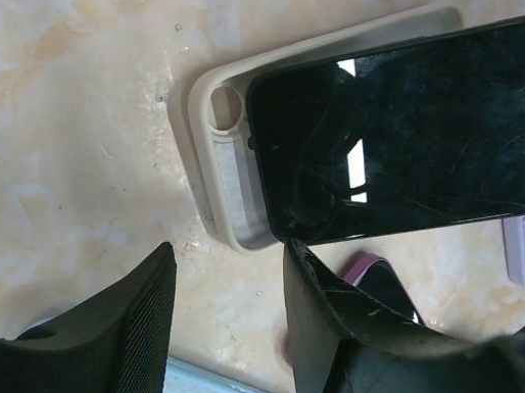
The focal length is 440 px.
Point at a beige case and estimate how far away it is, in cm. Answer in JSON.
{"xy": [219, 120], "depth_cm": 17.2}
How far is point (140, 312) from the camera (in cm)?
8.8
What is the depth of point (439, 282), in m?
0.27
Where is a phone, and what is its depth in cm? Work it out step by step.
Pixel: (409, 131)
Edges: (447, 34), (484, 219)
Size in the image = sqrt((484 - 447)**2 + (219 - 34)**2) = 189 px
True size ~ 6.8 cm
Depth = focal length * true size / size in the image = 440 * 6.8 / 189 = 15.8 cm
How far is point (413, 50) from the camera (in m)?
0.14
